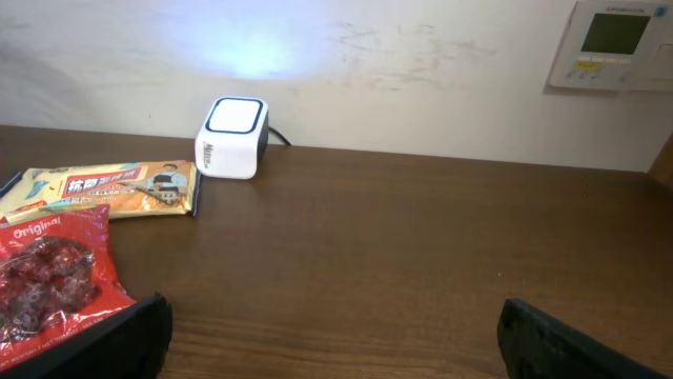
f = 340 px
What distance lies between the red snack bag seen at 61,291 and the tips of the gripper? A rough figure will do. 0.26 metres away.
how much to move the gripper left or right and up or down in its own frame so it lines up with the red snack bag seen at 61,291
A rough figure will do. It's 0.21 metres to the left and 0.11 metres down.
